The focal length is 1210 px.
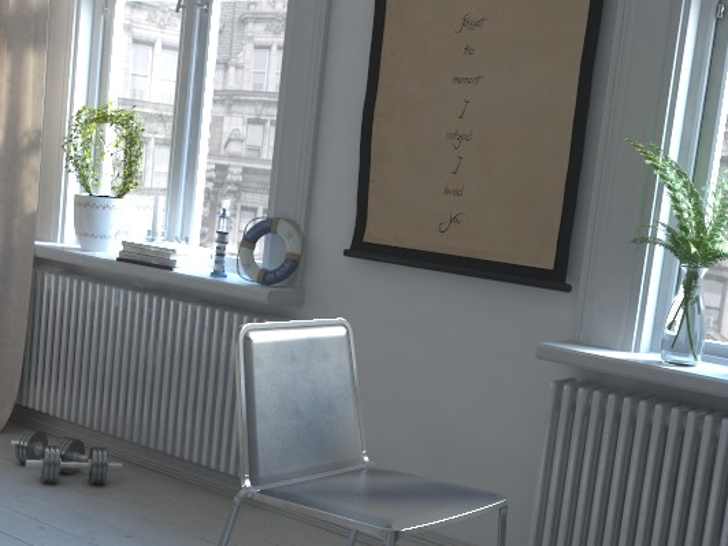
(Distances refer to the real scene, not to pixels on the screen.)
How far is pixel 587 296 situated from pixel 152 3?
216 cm

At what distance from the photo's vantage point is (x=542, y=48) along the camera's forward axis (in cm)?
345

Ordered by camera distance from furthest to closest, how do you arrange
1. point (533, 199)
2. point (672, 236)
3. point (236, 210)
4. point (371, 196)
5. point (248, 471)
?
1. point (236, 210)
2. point (371, 196)
3. point (533, 199)
4. point (672, 236)
5. point (248, 471)

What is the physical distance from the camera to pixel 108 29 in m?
4.72

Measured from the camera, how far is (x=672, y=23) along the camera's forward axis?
3.25 metres

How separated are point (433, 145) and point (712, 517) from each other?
134cm

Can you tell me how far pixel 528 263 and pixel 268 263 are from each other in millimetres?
989

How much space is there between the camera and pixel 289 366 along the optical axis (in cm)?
281

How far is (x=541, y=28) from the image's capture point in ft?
11.3

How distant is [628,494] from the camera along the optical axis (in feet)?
10.4

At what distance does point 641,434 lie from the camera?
316 centimetres

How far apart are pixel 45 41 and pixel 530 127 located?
196cm

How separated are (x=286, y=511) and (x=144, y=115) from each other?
1641 millimetres

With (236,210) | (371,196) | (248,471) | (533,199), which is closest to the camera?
(248,471)

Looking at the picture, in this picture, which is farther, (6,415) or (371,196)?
(6,415)

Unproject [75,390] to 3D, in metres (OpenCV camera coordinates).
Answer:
(-1.08, 0.44, 4.49)

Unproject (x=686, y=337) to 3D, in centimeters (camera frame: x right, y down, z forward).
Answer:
(81, 16, 312)

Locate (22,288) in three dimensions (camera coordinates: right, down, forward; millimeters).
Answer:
(-1310, 56, 4589)

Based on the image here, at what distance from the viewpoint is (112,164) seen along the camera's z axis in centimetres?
457

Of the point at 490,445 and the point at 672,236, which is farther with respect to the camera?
the point at 490,445

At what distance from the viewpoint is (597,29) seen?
3.35 m

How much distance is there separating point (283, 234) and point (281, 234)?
0.01m

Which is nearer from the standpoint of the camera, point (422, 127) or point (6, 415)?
point (422, 127)
